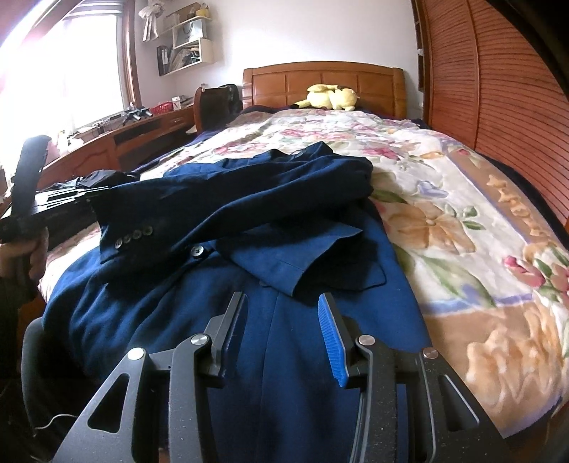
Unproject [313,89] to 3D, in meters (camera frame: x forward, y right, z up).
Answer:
(1.358, 0.233, 1.147)

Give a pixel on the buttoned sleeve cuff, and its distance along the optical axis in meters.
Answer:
(125, 235), 0.216 meters

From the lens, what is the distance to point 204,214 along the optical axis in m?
0.256

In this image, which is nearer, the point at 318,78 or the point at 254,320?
the point at 254,320

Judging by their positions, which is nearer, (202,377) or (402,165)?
(202,377)

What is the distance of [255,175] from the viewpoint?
0.296 metres

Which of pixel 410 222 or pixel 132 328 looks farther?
pixel 410 222

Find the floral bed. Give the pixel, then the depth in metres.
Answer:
(462, 221), 0.300 metres

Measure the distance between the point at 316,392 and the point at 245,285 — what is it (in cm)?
12.0

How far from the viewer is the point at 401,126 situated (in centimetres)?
109.5

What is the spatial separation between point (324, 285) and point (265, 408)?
12.2cm

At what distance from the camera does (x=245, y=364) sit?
0.459 ft

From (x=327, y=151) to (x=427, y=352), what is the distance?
552mm

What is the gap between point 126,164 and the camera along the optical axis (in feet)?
3.832

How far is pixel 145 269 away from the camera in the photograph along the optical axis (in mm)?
218

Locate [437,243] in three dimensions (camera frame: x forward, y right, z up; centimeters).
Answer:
(25.8, 22.2, -0.2)

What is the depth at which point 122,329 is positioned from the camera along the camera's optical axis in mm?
161

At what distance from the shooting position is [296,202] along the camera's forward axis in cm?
26.5

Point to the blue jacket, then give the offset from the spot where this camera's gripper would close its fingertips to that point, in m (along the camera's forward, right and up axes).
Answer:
(249, 249), offset (0.101, -0.036, 0.028)

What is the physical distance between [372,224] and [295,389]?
0.219 meters
